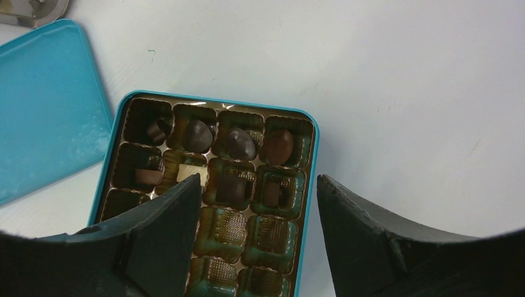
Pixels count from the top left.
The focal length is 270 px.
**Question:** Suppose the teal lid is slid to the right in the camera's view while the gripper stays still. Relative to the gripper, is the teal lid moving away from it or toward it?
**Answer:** toward it

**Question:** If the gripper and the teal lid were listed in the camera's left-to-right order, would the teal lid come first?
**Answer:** yes

